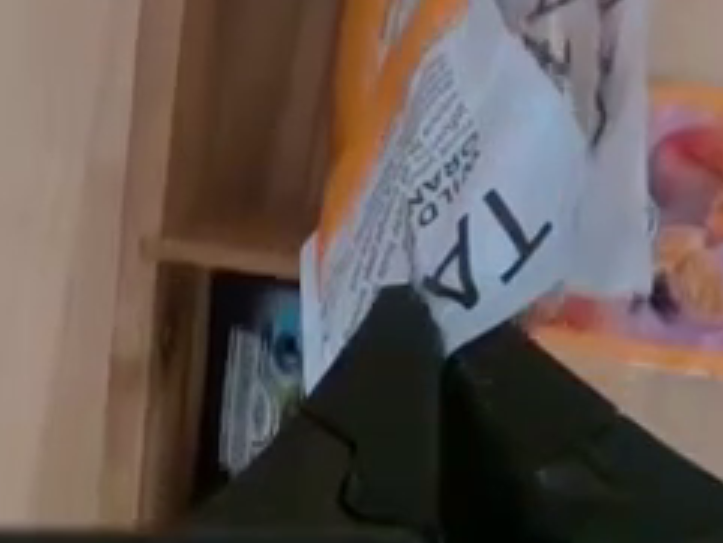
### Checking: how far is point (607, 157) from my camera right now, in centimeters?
14.6 centimeters.

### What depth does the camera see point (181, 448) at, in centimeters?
21.7 centimeters.

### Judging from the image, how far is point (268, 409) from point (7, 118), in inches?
3.7 inches.

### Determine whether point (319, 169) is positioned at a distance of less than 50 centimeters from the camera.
Yes.

